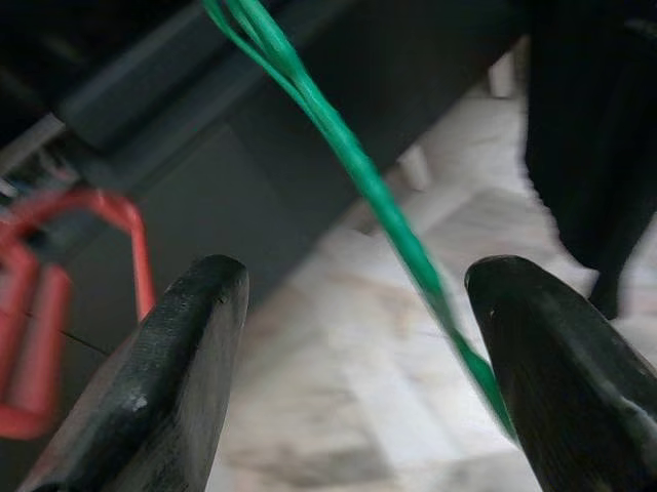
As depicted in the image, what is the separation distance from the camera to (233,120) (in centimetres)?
59.9

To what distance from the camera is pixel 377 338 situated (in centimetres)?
88.8

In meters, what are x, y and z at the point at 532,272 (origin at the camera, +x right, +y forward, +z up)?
(0.040, 0.083, -0.006)

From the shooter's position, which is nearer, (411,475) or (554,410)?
(554,410)

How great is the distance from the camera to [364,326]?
918mm

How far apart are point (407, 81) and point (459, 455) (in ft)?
2.25

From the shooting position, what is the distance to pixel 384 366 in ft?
2.77

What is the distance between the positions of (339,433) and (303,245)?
373 mm

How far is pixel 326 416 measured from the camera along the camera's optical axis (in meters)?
0.83

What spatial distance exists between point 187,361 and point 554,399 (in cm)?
5.7

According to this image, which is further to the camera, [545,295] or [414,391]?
[414,391]

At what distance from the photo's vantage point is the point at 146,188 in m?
0.57

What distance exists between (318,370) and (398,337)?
0.619 feet

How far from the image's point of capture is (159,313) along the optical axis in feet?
0.22

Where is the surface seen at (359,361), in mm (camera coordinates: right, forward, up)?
(53, 872, -246)

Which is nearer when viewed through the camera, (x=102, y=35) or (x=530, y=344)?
(x=530, y=344)

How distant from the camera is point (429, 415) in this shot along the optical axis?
2.503 feet

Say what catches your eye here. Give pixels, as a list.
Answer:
- thin green hanger (350, 163)
